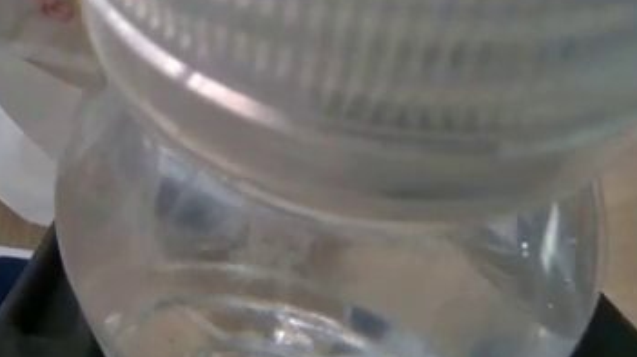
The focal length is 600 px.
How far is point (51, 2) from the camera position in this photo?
0.922 ft

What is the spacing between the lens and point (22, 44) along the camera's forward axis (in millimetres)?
267

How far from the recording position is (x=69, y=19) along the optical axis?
29.3 centimetres

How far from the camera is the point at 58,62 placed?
279 millimetres

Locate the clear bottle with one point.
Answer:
(336,203)

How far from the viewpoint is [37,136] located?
225 millimetres

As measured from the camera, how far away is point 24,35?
0.268 metres

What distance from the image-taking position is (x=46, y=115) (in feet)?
0.786

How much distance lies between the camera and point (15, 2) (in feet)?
0.873
